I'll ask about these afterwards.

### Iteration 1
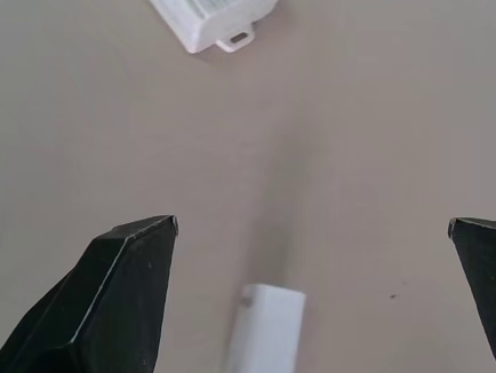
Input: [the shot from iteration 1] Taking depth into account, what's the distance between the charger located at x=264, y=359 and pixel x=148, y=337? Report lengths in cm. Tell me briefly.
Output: Around 12.5 centimetres, point to point.
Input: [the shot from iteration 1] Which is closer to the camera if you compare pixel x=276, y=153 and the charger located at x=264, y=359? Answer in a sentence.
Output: I'd say the charger located at x=264, y=359.

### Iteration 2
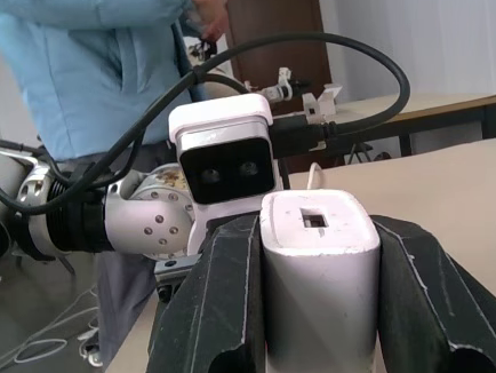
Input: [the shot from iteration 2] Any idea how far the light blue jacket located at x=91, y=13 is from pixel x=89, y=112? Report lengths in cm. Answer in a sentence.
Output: I get 17.9 centimetres.
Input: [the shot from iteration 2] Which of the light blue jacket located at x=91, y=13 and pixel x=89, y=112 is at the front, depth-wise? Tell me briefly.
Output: The light blue jacket located at x=91, y=13, I think.
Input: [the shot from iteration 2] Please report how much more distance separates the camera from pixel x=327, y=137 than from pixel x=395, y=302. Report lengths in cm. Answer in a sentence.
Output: Pixel x=327, y=137 is farther by 15.8 centimetres.
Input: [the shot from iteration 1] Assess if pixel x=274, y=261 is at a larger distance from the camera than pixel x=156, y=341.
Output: Yep
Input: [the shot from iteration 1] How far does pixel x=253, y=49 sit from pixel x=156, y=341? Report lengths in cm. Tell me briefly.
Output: Somewhere around 20.4 centimetres.
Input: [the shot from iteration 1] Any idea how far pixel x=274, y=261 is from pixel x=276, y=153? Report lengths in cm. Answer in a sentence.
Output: They're about 6.0 centimetres apart.
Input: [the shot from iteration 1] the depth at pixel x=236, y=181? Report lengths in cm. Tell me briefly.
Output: 24.3 centimetres.
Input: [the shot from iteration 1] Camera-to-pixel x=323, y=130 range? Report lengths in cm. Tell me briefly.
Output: Around 26.5 centimetres.
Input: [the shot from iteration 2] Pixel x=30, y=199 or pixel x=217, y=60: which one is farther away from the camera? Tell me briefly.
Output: Pixel x=30, y=199.
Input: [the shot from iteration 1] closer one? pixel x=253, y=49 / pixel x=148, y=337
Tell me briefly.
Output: pixel x=148, y=337
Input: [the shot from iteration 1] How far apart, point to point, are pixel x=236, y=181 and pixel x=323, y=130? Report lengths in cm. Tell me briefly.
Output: Somewhere around 6.3 centimetres.
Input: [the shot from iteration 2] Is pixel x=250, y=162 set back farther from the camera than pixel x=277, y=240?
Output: Yep
